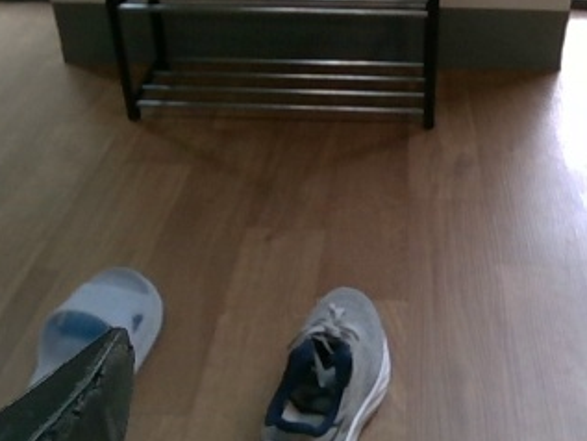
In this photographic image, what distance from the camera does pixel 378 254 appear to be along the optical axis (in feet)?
2.983

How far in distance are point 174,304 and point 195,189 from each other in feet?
0.783

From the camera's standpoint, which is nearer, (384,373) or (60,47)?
(384,373)

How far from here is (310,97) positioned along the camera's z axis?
1274mm

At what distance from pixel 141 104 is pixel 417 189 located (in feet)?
1.644

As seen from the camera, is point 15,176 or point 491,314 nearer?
point 491,314

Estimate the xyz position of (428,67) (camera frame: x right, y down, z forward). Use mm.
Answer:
(220, -249, 1176)

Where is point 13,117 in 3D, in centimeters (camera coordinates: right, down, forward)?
(-45.0, -16.8, 124.9)

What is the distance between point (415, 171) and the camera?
1067 mm

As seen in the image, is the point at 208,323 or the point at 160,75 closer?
the point at 208,323

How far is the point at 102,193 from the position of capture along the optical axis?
1.049m

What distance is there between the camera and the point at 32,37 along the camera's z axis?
1527mm

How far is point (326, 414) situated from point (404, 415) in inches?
5.64

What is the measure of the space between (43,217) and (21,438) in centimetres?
97.5

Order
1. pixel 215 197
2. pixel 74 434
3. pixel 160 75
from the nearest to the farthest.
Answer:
pixel 74 434 → pixel 215 197 → pixel 160 75

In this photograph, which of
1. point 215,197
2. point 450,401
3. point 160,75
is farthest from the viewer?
point 160,75

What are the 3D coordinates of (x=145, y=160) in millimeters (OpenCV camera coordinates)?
(-216, -90, 1122)

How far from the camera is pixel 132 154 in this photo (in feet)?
3.719

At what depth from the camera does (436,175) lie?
1.060 meters

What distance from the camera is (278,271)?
0.895 m

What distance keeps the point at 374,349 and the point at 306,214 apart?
0.320m

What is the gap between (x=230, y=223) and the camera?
97.9cm

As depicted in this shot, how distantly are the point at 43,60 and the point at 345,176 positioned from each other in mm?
703
